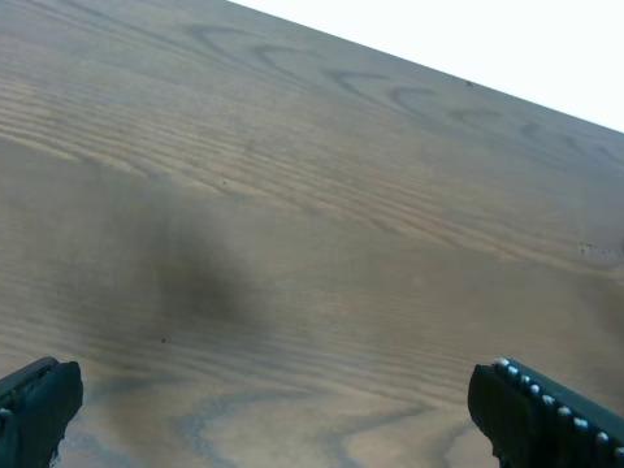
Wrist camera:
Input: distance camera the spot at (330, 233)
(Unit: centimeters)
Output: 44.4 cm
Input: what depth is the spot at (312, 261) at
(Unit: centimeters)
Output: 41.7 cm
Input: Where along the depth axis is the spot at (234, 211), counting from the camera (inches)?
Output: 16.3 in
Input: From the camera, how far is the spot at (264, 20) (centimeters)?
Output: 60.3 cm
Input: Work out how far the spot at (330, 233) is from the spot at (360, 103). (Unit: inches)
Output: 9.0 in
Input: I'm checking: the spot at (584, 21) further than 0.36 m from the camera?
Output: yes
